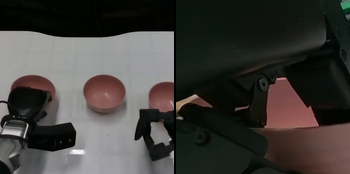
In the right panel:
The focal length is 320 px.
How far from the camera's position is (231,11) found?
7.5 cm

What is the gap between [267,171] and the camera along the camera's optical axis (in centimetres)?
10.3

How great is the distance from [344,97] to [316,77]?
15 mm

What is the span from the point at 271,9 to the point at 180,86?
2.9cm

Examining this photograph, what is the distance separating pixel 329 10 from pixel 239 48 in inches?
1.96

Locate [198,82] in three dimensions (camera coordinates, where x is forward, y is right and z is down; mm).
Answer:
(73, -13, -1)

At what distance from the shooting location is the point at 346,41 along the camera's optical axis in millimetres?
121

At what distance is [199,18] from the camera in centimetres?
7.0

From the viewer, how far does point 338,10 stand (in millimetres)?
118

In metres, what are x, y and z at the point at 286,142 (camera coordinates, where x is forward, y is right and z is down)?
(0.125, 0.009, 0.022)

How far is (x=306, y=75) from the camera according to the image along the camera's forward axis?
0.124 m

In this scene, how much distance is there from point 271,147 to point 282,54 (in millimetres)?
53

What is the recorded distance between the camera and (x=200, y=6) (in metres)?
0.070

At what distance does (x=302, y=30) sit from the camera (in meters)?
0.090

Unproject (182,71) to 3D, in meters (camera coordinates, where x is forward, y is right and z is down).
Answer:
(0.070, -0.016, -0.003)

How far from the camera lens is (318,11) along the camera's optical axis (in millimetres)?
94
